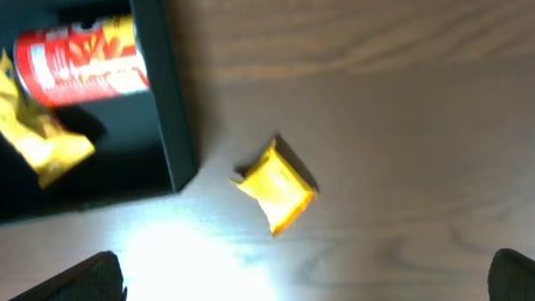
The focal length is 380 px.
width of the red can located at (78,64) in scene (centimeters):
6.2
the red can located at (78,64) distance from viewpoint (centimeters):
30.1
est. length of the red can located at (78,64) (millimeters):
98
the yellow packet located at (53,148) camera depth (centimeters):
33.9
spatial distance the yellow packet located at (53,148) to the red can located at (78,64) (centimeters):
9.1
